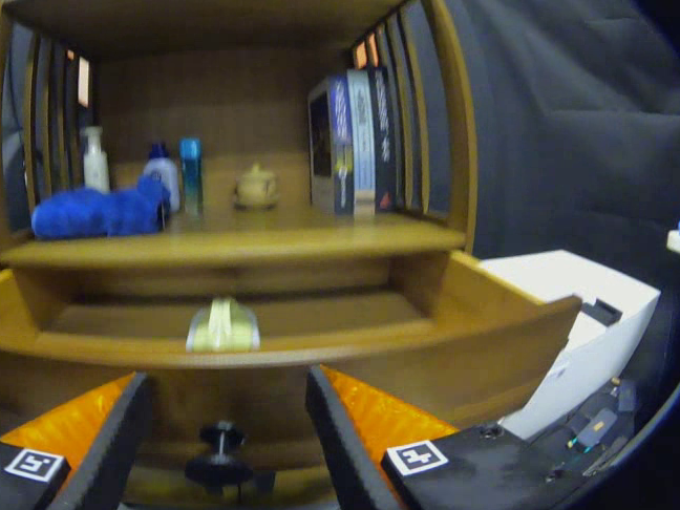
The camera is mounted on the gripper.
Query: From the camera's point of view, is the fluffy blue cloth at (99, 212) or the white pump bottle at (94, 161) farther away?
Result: The white pump bottle.
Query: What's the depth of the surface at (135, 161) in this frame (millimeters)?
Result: Estimated at 559 millimeters.
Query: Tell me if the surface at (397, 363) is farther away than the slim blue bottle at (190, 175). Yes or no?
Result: no
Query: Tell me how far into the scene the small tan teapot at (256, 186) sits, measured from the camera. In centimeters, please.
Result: It's roughly 57.8 centimeters from the lens.
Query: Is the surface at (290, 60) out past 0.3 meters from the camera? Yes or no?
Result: yes
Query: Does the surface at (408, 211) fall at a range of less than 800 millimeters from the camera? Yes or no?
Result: yes
